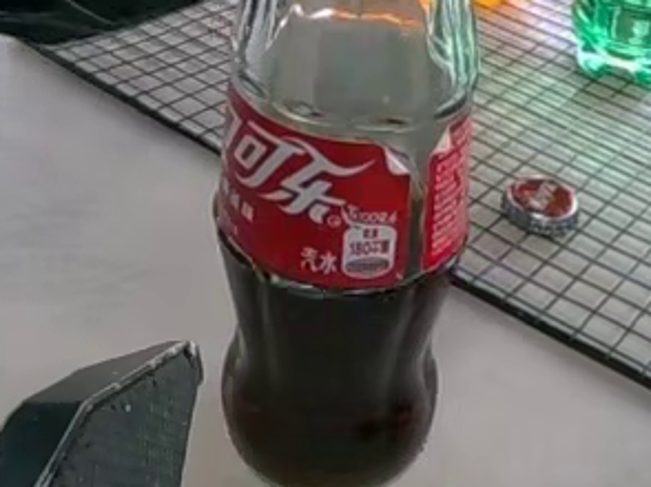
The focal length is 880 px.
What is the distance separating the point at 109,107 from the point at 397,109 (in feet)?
0.757

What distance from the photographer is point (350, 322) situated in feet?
0.589

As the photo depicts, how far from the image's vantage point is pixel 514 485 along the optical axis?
23.0 centimetres

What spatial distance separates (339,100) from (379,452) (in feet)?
0.313

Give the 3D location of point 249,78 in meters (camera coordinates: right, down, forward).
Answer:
(-0.013, -0.029, 0.159)

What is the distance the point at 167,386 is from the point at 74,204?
23.2 centimetres

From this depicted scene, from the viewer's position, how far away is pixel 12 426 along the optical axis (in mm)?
74

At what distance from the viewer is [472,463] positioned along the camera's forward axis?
235mm

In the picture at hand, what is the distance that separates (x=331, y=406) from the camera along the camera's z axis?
201 mm

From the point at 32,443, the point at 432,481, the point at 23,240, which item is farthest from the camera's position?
the point at 23,240

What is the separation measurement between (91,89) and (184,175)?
7.3 cm

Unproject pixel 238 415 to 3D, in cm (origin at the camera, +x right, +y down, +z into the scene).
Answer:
(-2.1, 4.2, 21.5)

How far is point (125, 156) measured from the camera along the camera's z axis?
33.7 centimetres

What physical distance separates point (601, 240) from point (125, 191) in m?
0.172

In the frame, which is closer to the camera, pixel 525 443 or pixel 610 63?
pixel 525 443

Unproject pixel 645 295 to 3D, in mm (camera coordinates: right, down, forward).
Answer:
(109, 18, 287)

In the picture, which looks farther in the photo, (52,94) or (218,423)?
(52,94)

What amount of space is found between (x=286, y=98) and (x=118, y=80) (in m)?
0.231

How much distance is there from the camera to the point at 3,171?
329 millimetres

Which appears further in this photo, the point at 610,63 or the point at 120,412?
the point at 610,63

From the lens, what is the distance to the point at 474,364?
26.3 centimetres

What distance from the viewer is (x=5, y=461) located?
0.070 metres

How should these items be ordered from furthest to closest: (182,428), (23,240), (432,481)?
(23,240), (432,481), (182,428)
